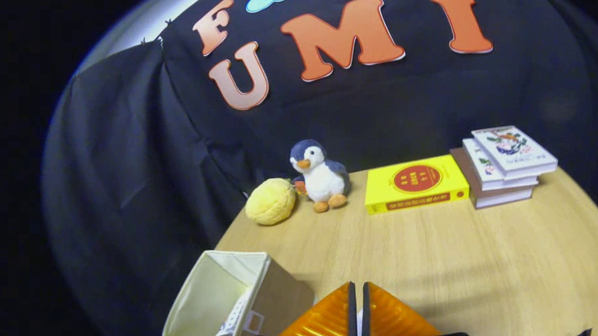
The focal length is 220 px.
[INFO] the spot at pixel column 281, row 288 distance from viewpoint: 283 mm
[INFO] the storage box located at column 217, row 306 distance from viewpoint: 351 mm
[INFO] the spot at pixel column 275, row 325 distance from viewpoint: 235 mm
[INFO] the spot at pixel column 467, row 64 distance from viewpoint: 435 mm
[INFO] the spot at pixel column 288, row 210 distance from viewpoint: 658 mm
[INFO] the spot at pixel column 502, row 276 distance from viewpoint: 194 mm
